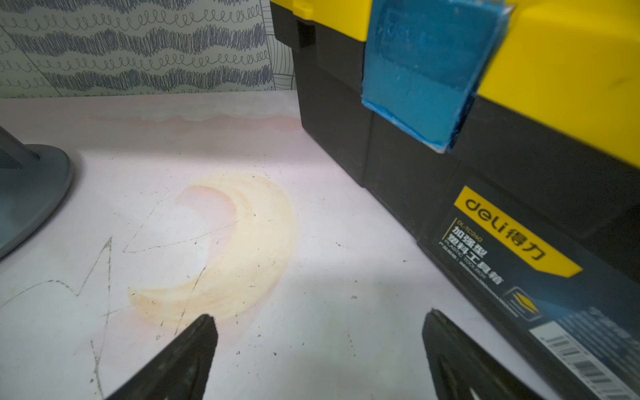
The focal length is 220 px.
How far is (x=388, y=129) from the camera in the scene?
0.154 m

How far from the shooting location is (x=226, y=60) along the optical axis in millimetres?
375

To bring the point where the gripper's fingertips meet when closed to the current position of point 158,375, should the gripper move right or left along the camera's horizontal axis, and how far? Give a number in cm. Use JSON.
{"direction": "left", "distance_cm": 4.5}

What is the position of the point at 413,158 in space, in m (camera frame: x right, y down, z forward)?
(0.064, -0.023, 0.147)

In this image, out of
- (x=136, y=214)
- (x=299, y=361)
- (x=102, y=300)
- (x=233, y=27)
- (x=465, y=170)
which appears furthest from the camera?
(x=233, y=27)

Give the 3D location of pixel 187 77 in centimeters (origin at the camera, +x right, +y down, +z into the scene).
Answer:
(-22.9, -19.5, 39.6)

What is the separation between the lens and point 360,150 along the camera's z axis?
0.200 meters

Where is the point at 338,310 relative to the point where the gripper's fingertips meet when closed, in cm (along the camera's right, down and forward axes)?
(1.5, 2.8, 6.9)

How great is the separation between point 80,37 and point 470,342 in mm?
580

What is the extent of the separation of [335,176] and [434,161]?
4.92 inches

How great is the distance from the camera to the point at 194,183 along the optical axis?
250mm

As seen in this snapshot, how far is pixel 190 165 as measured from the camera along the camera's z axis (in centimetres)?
26.8

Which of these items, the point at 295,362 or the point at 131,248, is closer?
the point at 295,362

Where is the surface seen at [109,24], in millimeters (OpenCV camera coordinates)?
(-315, -244, 340)

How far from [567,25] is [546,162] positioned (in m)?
0.038

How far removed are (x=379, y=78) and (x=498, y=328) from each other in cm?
16.5

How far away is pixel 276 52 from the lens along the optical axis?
365 mm

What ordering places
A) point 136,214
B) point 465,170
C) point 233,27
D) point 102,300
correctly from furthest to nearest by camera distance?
point 233,27, point 136,214, point 102,300, point 465,170

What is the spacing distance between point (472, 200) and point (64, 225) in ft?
1.154

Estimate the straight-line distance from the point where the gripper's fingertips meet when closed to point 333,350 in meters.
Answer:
0.071

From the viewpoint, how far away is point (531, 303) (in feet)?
0.385

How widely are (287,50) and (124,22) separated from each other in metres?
0.247

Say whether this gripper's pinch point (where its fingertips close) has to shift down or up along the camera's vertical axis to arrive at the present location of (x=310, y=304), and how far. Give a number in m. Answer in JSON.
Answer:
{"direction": "down", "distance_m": 0.025}

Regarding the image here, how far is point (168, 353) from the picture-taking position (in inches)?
2.75

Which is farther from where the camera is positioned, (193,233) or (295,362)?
(193,233)

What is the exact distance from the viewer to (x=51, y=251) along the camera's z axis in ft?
0.672

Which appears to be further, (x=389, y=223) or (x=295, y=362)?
(x=389, y=223)
